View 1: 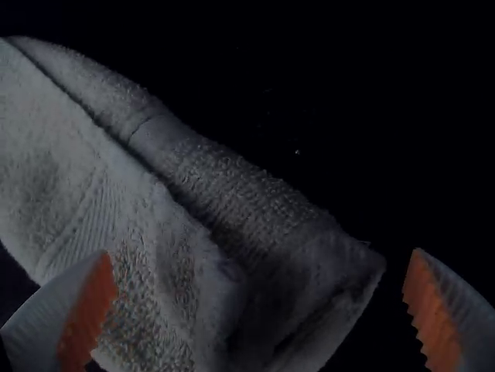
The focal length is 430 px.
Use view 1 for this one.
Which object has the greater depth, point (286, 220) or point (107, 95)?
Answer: point (107, 95)
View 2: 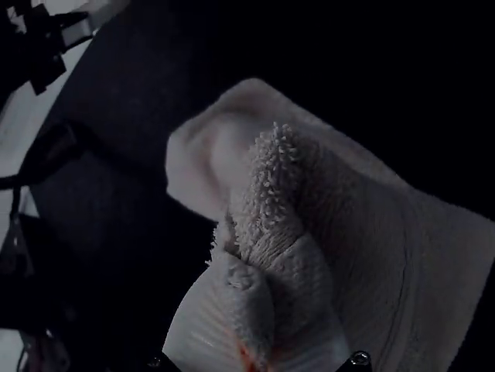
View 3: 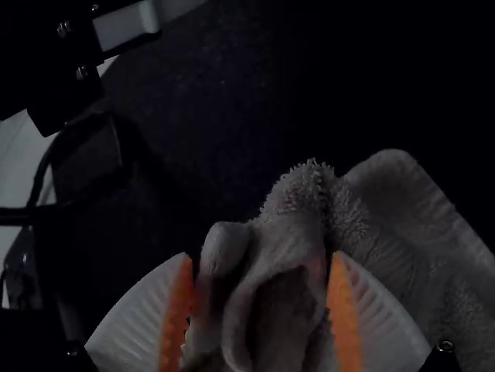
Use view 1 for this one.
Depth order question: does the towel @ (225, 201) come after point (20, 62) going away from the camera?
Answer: nope
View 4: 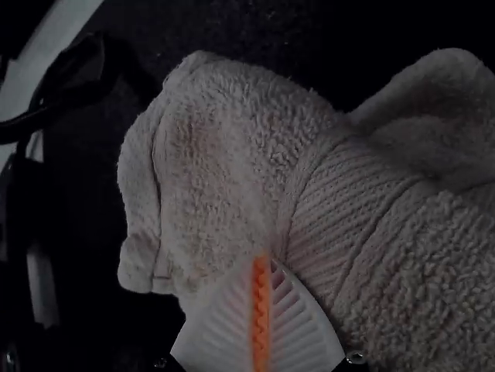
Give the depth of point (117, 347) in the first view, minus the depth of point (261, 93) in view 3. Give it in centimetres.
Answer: -16.9 centimetres
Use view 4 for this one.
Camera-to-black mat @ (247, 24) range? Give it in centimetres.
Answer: approx. 21.3 centimetres
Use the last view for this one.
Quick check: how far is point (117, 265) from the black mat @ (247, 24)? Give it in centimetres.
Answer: approx. 15.8 centimetres
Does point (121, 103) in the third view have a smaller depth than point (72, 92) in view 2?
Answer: yep
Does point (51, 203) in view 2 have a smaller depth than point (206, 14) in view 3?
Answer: nope
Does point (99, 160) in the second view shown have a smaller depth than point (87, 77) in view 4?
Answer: nope
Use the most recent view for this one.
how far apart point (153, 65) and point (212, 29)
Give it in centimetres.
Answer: approx. 5.3 centimetres
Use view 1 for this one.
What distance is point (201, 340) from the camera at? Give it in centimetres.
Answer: approx. 10.7 centimetres
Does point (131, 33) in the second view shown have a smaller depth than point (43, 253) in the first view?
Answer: nope
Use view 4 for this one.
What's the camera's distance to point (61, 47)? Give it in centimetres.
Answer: approx. 45.8 centimetres
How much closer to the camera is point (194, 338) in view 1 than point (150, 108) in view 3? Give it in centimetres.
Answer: 25.3 centimetres
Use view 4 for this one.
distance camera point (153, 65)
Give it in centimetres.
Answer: approx. 26.3 centimetres
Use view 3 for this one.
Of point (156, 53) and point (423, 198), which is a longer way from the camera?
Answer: point (156, 53)
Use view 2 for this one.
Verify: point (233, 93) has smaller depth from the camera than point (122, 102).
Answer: yep
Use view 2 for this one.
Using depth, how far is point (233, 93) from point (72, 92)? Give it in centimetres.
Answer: approx. 30.5 centimetres
